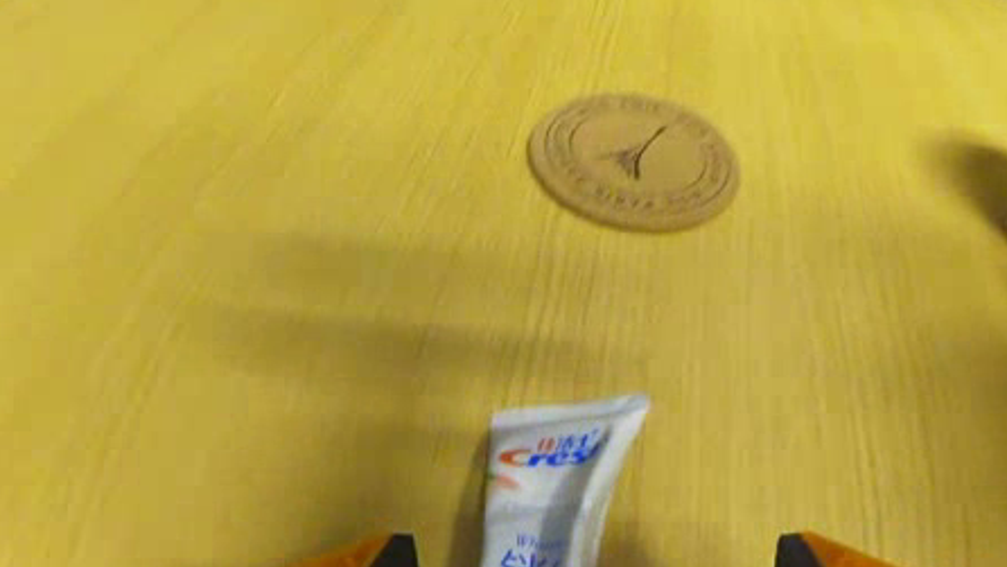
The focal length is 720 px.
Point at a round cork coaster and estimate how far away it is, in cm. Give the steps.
Position in the image: (635, 166)
Edge pixels: (531, 163), (734, 163)
Size in the image = 734 - 531 = 203 px
Physical size ~ 8.9 cm
Distance from the camera = focal length * physical size / size in the image = 720 * 8.9 / 203 = 31.6 cm
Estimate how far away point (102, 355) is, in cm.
19.6
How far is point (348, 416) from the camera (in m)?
0.20
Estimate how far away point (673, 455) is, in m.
0.21
